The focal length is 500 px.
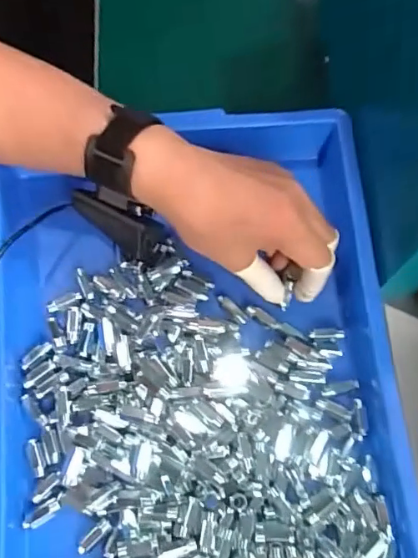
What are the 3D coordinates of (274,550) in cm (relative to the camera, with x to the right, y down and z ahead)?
(4.5, 18.9, 31.9)

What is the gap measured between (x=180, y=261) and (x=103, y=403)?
128 mm

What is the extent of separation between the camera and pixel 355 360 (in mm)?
392

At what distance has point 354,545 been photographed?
328 millimetres

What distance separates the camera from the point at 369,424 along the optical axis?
369 mm

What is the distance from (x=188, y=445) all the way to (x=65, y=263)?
0.18 metres

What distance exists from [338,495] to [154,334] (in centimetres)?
18.2

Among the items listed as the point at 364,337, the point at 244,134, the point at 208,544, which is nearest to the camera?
the point at 208,544

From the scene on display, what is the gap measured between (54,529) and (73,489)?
0.097 feet

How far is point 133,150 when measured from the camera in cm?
34.6

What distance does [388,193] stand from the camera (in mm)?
539

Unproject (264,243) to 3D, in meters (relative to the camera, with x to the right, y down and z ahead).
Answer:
(0.038, -0.020, 0.358)

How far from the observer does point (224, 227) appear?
35.8cm

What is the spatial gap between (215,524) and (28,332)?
201 mm

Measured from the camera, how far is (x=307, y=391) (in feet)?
1.25

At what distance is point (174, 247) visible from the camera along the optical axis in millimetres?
423

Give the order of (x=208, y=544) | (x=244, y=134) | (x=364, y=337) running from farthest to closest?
1. (x=244, y=134)
2. (x=364, y=337)
3. (x=208, y=544)

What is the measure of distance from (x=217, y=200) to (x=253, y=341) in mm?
114

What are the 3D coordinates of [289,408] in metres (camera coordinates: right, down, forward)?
(0.061, 0.101, 0.369)

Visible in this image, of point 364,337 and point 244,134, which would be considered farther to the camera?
point 244,134

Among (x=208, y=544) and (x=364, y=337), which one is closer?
(x=208, y=544)

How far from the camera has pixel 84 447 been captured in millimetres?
339
